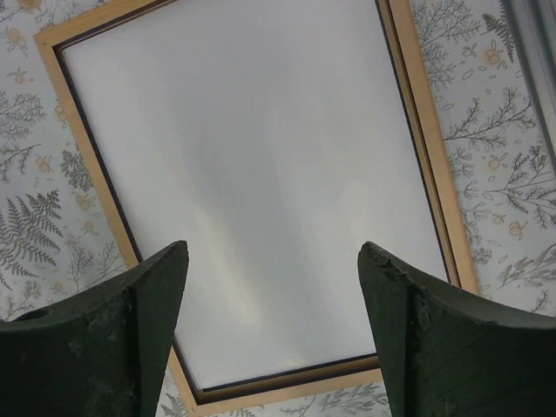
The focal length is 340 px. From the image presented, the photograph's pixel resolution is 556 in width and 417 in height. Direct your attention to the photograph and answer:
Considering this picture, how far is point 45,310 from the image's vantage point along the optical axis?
7.9 centimetres

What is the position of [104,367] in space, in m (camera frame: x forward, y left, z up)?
(0.077, 0.040, -0.036)

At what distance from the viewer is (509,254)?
0.334 metres

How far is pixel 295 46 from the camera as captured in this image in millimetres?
320

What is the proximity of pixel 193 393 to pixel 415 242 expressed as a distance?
0.977ft

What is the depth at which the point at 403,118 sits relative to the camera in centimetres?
32.2

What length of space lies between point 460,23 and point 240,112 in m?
0.215

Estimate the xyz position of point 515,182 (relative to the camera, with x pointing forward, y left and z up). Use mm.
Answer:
(321, -225, 24)

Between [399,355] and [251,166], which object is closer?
[399,355]

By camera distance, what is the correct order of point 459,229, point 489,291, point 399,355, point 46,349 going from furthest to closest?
1. point 489,291
2. point 459,229
3. point 399,355
4. point 46,349

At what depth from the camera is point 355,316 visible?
14.31 inches

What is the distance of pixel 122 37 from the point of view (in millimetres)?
336

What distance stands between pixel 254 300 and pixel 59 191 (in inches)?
9.73

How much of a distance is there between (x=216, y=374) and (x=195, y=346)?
0.136 ft

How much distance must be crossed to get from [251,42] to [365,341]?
327mm

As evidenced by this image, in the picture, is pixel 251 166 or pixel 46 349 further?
pixel 251 166

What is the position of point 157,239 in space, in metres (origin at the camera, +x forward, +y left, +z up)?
(0.373, 0.132, -0.034)

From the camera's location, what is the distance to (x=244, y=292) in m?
0.373

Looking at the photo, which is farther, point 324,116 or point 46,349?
point 324,116

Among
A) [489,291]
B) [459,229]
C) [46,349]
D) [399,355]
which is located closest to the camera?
[46,349]

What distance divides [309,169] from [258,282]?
0.132 meters

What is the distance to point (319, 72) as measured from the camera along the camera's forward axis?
0.322 m

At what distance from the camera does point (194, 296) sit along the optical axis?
38.1 cm
